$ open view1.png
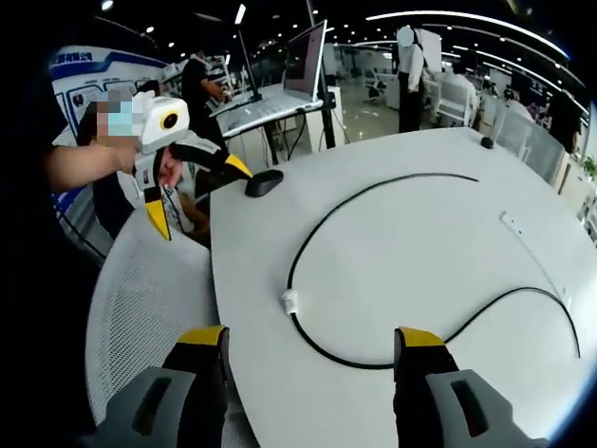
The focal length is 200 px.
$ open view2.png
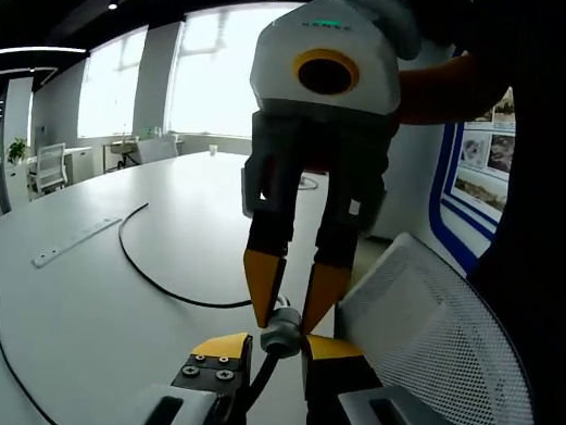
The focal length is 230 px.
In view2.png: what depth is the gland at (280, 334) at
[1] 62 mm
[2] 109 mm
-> 2
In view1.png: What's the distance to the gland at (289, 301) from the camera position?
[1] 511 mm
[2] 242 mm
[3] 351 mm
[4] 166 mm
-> 2
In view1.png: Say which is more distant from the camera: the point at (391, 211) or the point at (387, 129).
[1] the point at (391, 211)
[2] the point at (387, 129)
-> 2
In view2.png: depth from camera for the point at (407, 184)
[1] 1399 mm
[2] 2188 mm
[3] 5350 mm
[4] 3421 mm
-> 2
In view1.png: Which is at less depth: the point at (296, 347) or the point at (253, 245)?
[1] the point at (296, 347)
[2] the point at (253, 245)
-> 1
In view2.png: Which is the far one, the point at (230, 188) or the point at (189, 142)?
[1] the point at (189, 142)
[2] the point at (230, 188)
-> 1
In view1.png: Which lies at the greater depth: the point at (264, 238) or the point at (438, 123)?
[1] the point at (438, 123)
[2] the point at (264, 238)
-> 1
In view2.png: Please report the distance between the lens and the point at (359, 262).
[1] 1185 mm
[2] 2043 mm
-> 2
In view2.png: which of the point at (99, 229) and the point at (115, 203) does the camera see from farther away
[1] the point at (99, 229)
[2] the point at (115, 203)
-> 2
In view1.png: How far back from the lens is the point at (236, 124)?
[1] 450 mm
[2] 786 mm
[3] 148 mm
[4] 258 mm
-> 1
